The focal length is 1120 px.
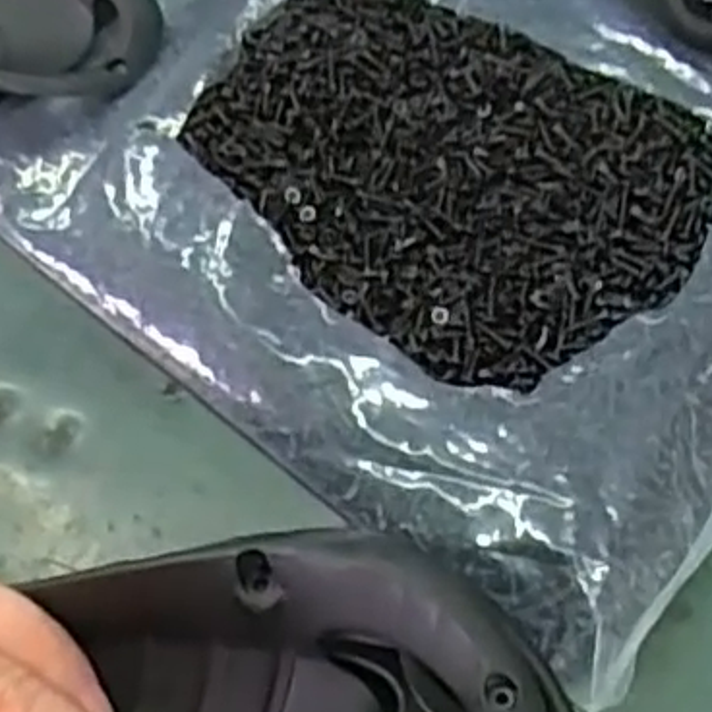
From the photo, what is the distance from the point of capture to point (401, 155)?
0.38 meters

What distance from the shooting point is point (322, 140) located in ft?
1.26

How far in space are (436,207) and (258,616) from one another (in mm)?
180

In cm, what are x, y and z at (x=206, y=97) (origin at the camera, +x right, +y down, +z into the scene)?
(-5.2, -9.0, 39.4)

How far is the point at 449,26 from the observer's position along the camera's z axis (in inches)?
15.64

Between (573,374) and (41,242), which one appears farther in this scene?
(41,242)

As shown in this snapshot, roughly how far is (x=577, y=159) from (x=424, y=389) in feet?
0.31

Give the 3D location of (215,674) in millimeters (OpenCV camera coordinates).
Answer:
(-29, 65, 230)

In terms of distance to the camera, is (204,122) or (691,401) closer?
(691,401)

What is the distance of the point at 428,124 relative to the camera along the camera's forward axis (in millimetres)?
382

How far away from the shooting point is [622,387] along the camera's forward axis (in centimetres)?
29.9

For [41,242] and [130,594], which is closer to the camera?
[130,594]

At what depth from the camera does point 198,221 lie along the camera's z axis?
1.171 feet

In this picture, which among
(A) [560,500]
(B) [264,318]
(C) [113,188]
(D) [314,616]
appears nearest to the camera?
(D) [314,616]

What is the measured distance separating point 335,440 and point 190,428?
52mm

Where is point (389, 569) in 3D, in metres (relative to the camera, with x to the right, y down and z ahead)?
(0.007, 0.041, 0.216)

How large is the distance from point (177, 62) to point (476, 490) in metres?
0.21

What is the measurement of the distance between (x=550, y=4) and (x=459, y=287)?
0.12m

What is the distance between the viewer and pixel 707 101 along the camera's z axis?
34.5cm

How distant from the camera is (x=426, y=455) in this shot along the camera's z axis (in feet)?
0.99

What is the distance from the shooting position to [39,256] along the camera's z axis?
15.06 inches

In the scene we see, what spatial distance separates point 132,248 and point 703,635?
209 mm

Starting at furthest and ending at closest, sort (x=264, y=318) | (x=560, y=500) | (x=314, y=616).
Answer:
1. (x=264, y=318)
2. (x=560, y=500)
3. (x=314, y=616)
